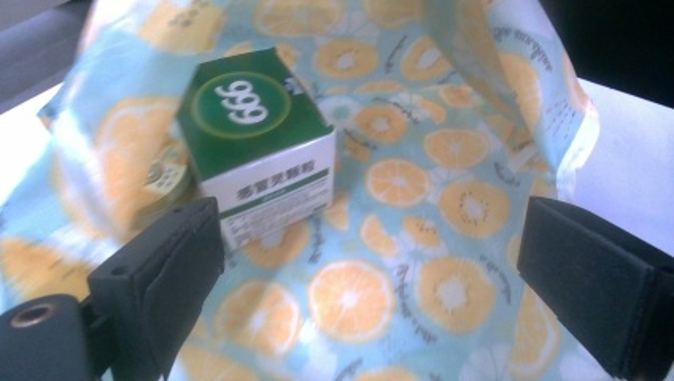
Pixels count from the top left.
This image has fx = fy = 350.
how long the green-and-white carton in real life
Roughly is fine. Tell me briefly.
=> around 111 mm
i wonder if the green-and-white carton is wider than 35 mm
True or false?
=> true
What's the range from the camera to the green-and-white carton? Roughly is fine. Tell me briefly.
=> 176 mm from the camera.
